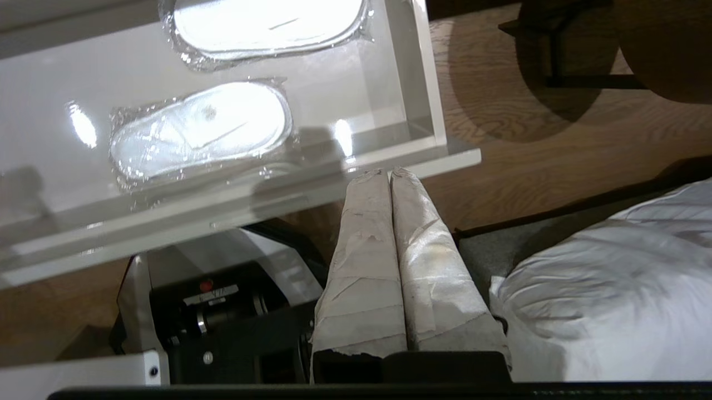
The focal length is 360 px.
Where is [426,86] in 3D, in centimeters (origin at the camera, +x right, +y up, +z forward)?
(9.0, 14.7, 46.5)

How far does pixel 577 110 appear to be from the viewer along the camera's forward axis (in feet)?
3.553

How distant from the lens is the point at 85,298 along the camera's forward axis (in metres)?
1.084

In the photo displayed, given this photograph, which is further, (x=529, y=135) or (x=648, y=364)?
(x=529, y=135)

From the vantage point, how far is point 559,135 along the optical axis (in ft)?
3.607

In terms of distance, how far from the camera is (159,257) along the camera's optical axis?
2.633ft

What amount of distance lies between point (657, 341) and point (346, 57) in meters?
0.717

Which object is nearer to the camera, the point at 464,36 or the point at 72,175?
the point at 72,175

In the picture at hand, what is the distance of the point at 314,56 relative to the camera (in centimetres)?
57.4

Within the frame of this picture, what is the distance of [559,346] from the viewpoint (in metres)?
0.636

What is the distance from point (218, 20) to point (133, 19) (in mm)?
136

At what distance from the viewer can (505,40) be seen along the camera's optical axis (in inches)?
38.76

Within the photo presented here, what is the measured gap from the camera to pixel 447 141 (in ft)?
1.617

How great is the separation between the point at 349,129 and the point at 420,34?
0.707 feet

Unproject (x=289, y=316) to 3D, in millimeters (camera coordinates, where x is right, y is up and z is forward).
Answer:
(-82, -141, 429)

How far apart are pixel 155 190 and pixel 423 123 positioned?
449mm

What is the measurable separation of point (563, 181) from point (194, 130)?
3.616 ft

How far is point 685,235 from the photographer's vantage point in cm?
73.0

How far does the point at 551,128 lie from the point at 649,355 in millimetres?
695

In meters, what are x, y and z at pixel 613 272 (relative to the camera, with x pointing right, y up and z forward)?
(0.510, -0.145, 0.704)
